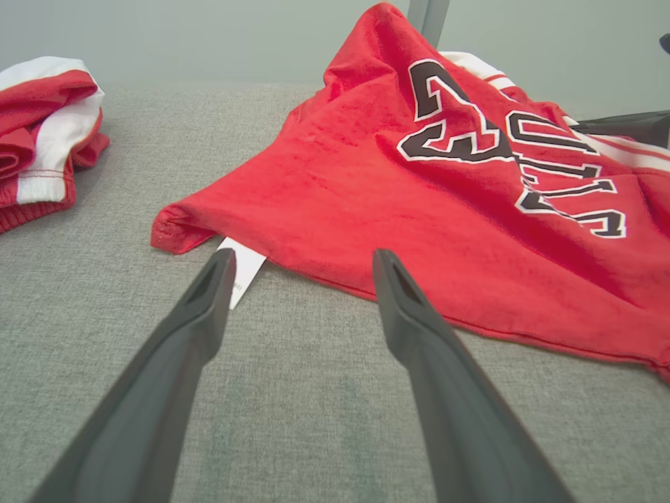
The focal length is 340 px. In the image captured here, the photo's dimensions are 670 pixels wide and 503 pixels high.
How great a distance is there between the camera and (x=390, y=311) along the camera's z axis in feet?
0.29

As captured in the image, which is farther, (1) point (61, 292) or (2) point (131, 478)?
(1) point (61, 292)

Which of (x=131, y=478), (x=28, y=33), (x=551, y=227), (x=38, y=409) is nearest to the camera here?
(x=131, y=478)

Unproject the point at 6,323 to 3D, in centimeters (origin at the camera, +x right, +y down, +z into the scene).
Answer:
(-16.1, 3.6, 14.6)

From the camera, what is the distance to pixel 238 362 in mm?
149

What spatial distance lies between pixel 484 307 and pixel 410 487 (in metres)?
0.08

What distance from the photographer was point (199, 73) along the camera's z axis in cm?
63.7

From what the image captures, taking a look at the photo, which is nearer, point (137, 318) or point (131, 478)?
point (131, 478)

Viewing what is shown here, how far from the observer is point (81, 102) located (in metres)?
0.22

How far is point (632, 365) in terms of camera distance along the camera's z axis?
17.0cm

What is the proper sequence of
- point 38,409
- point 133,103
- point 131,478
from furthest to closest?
point 133,103, point 38,409, point 131,478

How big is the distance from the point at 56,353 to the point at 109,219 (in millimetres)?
86

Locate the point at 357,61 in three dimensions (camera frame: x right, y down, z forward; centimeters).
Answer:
(1.9, -15.7, 27.8)

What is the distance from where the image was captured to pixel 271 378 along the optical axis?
14.7cm

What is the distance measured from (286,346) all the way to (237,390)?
2.9 centimetres

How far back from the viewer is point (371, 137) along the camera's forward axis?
255mm

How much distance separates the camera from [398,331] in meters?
0.09

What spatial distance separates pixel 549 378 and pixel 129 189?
25.9 cm

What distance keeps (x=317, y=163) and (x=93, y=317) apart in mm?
159

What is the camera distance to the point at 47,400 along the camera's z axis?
12.9 centimetres

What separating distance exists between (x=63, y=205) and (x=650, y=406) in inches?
12.79

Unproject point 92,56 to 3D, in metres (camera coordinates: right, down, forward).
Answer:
(-0.475, -0.384, 0.592)

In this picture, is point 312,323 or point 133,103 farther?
point 133,103
